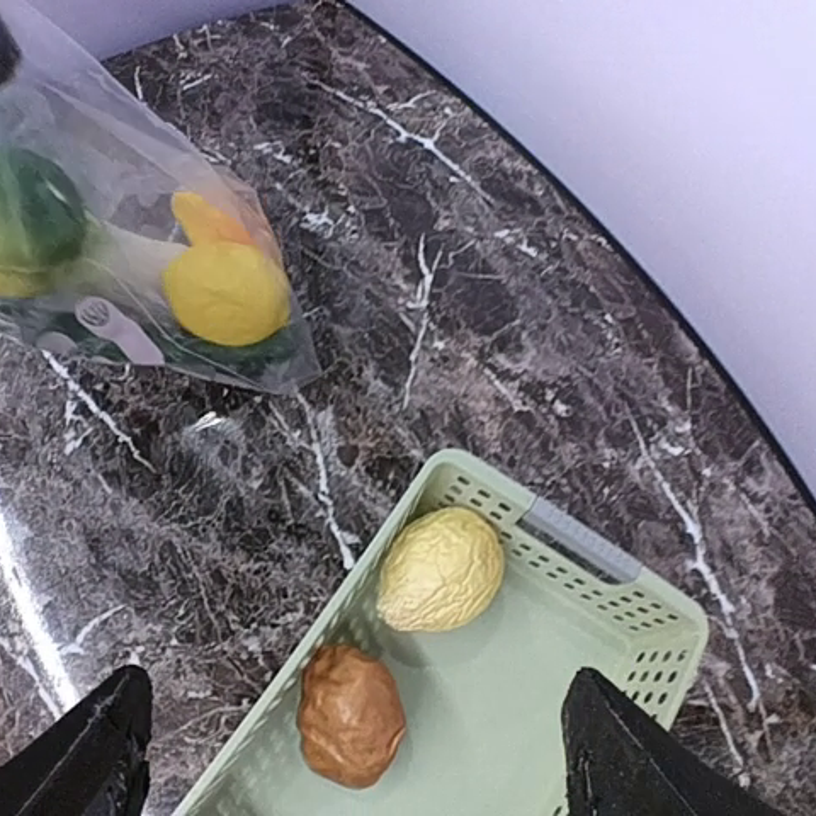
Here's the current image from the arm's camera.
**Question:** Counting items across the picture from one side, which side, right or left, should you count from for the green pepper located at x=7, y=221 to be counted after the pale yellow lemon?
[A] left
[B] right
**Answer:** B

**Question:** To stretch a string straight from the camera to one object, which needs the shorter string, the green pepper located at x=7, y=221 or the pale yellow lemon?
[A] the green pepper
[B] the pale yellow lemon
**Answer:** A

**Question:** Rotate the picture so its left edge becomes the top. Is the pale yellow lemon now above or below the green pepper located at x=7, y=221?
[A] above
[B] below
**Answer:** B

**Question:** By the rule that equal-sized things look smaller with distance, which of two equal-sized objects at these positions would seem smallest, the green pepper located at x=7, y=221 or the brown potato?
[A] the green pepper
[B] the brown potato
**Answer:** B

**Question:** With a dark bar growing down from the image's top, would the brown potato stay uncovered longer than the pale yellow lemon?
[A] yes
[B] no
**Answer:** A

